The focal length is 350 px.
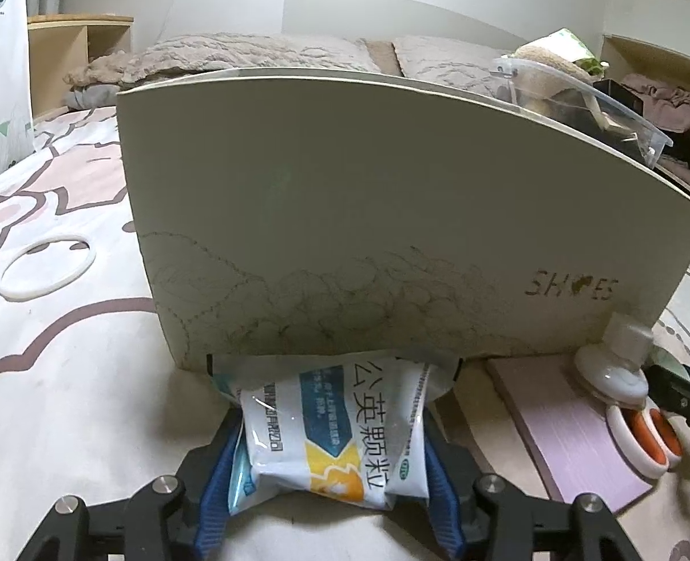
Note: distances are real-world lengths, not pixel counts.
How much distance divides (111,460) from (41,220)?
262 millimetres

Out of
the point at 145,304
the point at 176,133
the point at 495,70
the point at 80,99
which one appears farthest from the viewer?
the point at 80,99

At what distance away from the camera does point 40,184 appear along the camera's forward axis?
29.0 centimetres

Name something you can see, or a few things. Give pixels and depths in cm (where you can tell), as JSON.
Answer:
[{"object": "bed", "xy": [14, 404]}, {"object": "pale shoe box", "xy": [386, 209], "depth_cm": 10.8}, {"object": "white ring", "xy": [43, 269]}]

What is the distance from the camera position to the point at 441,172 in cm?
10.3

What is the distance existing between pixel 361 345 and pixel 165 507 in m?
0.10

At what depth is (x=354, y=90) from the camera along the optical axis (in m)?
0.09

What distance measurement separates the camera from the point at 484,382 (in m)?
0.15

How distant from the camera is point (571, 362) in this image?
0.16 m

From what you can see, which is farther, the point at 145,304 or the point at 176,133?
the point at 145,304

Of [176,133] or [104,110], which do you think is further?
[104,110]

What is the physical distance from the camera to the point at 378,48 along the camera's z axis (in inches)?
39.41

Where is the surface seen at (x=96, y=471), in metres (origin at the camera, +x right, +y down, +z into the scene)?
(-0.087, 0.064, 0.087)

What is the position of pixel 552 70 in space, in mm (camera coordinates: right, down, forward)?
(350, -367, 440)

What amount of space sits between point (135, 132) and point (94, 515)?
4.10 inches

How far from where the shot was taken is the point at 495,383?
0.485ft

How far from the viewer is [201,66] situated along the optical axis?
69.1 cm
